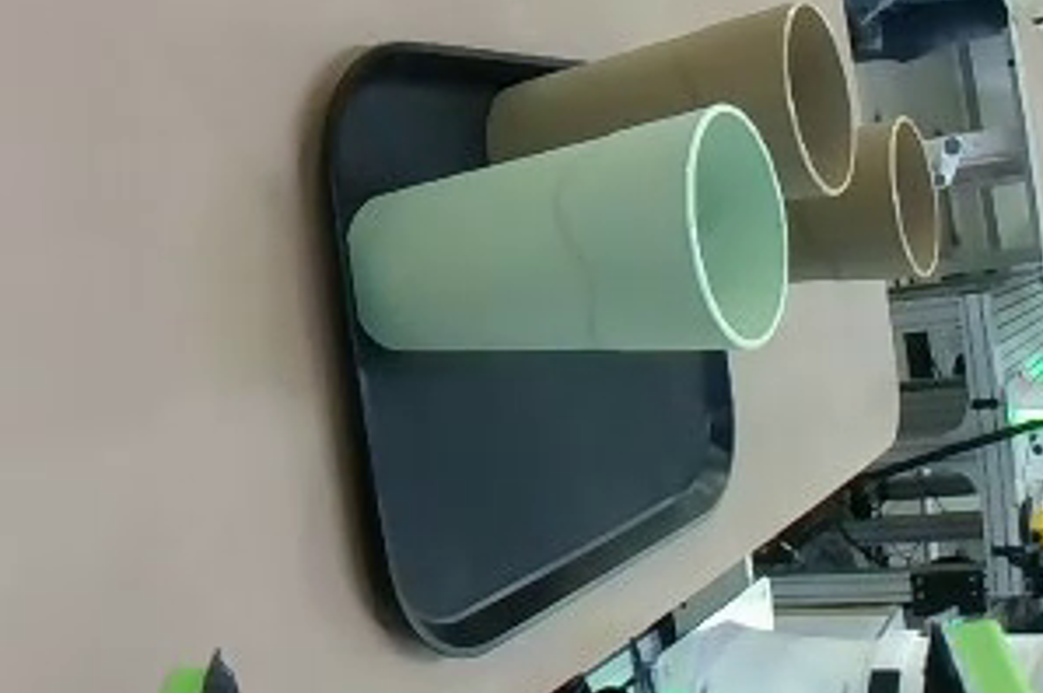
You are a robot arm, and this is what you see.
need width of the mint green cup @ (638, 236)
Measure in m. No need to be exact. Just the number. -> 0.07
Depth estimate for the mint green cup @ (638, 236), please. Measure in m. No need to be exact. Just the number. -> 0.42
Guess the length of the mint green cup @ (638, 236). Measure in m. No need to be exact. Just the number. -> 0.17
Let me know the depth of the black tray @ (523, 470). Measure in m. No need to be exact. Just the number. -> 0.59
